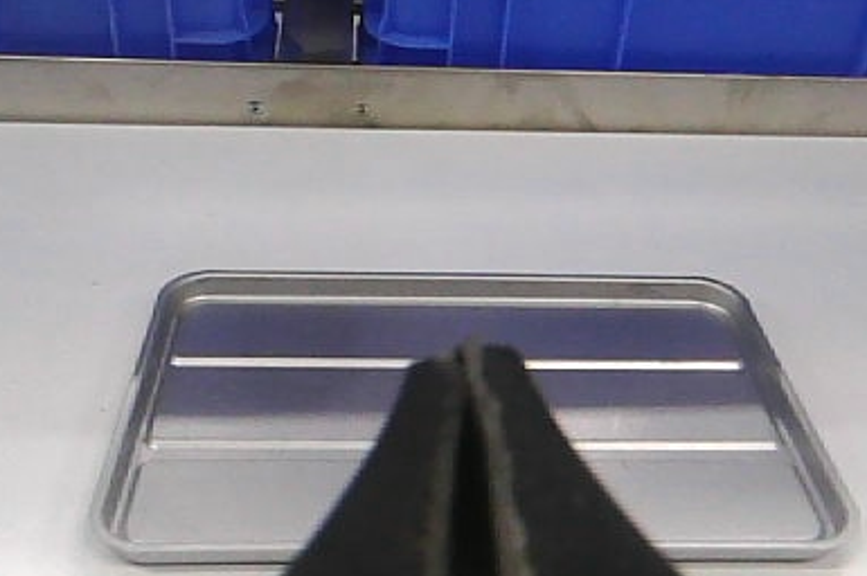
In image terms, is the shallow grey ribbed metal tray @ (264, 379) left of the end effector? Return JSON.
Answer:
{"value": true}
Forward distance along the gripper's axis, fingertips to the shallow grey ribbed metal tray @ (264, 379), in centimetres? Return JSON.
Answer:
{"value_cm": 25.0}
